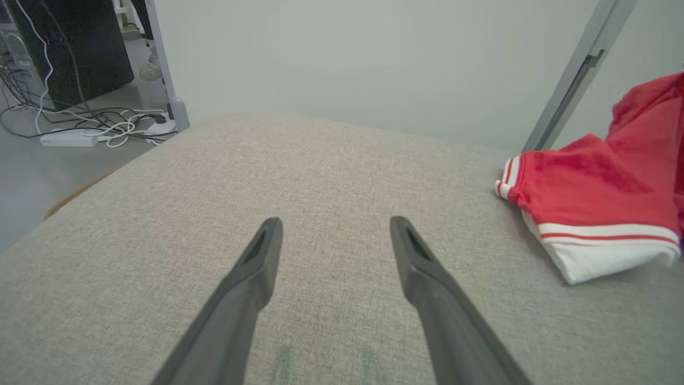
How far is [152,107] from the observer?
132.1 cm

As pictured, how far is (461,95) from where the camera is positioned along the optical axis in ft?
2.128

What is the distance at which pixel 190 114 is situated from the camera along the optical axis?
2.731ft

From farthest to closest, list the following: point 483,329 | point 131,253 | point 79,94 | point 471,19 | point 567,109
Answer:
point 79,94
point 567,109
point 471,19
point 131,253
point 483,329

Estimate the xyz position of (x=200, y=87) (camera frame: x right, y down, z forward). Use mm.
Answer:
(-398, -296, 774)

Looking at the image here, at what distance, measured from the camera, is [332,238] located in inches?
8.55

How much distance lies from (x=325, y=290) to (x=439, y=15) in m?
0.622

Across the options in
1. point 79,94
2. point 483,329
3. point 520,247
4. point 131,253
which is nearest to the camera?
point 483,329

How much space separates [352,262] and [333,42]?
597 millimetres

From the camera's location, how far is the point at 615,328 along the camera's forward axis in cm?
17.1

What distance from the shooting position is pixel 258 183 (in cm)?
27.1

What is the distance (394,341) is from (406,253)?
103 mm

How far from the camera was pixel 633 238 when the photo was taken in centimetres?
19.2

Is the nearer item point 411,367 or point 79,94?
point 411,367

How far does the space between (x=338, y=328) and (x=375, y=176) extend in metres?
0.172

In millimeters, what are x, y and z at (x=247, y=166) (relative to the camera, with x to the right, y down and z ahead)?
(-103, -28, 298)

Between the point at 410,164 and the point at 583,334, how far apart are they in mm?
220

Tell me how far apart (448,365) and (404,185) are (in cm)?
23.7

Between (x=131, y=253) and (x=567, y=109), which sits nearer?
(x=131, y=253)

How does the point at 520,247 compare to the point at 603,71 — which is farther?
the point at 603,71

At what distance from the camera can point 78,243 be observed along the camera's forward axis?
20.4cm

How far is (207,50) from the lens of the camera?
2.332 ft

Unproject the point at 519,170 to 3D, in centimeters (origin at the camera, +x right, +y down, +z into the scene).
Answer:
(18.5, -2.3, 28.1)
